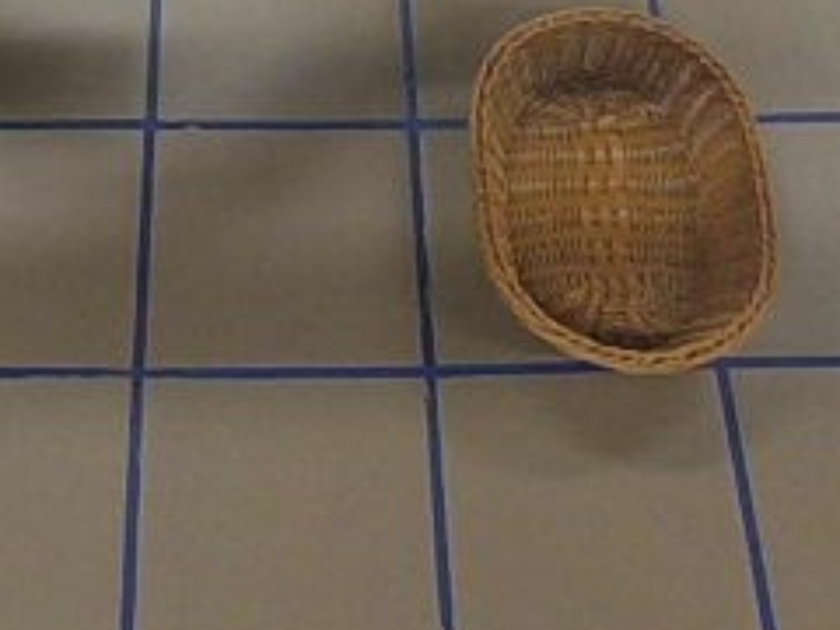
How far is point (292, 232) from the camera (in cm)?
112.5
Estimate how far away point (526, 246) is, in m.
1.097
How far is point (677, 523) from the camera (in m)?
0.999
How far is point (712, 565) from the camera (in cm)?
98.0
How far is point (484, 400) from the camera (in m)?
1.051
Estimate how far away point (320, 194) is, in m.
1.147
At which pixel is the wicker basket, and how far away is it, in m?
(624, 169), 1.133 m
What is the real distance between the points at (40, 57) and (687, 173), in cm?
60.0
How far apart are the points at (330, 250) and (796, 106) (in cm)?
45.3
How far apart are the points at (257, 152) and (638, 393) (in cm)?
38.7
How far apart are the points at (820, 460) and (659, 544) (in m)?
0.151
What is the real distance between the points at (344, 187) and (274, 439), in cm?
24.0
